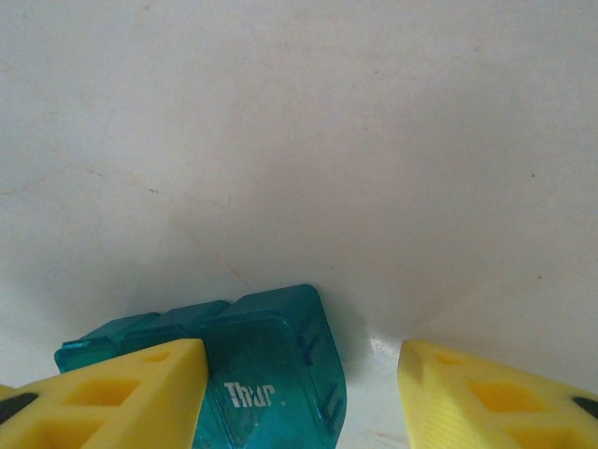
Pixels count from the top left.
**Along the viewing direction, how far away is the surface at (x=452, y=279)?
[1] 165 millimetres [2] 88 millimetres [3] 25 millimetres [4] 47 millimetres**
2

**Compute the depth of the surface at (x=432, y=47) in camera coordinates.
[1] 240 millimetres [2] 78 millimetres [3] 45 millimetres [4] 137 millimetres**
2

**checking depth order, the surface at (x=442, y=267) or the surface at (x=71, y=142) nearer the camera?
[1] the surface at (x=71, y=142) [2] the surface at (x=442, y=267)**
2

**Find the depth of the surface at (x=579, y=359).
[1] 53 millimetres [2] 82 millimetres [3] 35 millimetres [4] 125 millimetres**
2

**how far away is the surface at (x=281, y=371) from the camera in this shot
[1] 153 millimetres [2] 85 millimetres**
2

